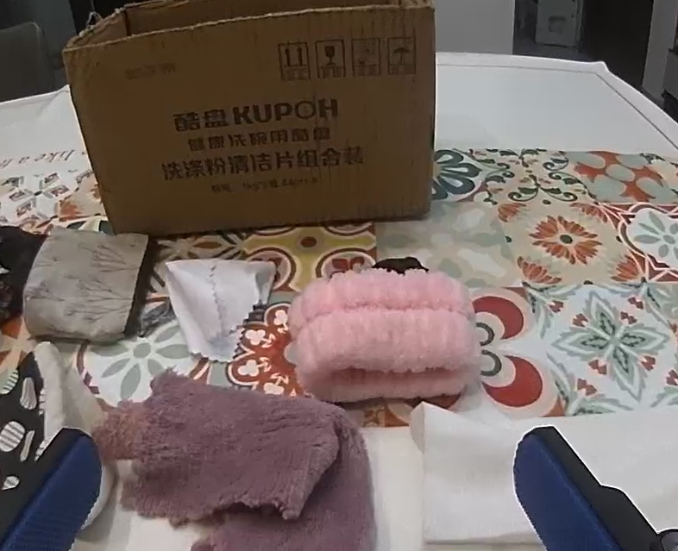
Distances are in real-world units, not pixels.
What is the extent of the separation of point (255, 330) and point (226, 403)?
2.91 inches

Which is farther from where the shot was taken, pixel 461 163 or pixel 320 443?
pixel 461 163

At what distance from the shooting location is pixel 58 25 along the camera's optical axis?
59.23 inches

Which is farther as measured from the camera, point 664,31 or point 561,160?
point 664,31

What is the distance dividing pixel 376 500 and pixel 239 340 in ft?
0.403

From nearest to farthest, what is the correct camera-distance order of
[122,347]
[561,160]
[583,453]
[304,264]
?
[583,453] < [122,347] < [304,264] < [561,160]

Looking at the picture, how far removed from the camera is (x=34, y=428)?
0.662 feet

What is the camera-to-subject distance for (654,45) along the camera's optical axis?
2260 mm

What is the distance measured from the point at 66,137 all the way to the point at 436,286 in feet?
1.646

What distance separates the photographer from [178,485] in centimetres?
21.5

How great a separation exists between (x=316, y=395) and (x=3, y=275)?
0.234 metres

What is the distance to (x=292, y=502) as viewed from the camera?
7.25 inches

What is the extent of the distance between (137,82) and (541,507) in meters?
0.305

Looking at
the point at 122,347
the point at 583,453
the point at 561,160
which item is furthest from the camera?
the point at 561,160

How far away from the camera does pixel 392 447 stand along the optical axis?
0.780ft

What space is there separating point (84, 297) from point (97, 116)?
116mm

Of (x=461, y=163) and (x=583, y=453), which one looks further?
(x=461, y=163)

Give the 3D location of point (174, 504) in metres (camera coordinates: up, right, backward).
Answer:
(-0.101, -0.071, -0.211)

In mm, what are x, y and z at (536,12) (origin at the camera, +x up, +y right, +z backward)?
(1791, 1376, -3149)

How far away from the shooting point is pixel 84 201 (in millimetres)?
431

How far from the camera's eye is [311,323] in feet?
0.807

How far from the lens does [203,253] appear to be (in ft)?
1.183

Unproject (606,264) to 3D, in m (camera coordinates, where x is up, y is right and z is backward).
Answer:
(0.008, 0.184, -0.332)
